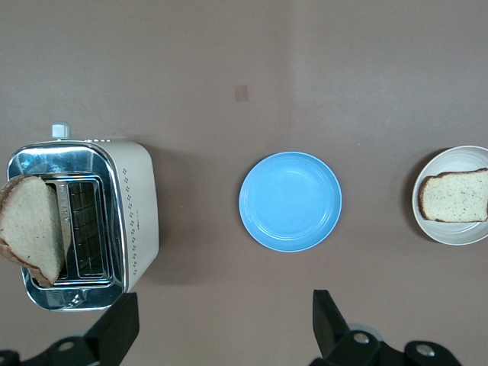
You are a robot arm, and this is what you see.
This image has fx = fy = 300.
Assume the slice stays where it is. Does the gripper need to move right to align with it?
No
From the viewpoint of the camera, is the toaster to the right or left of the plate at <290, 197>?
Left
Which way, up or down in the image, would the toaster have to slide to end up at the slice?
Down
Is the slice supposed to come closer to the camera or go farther from the camera to get to the plate at <290, 197>?
Farther
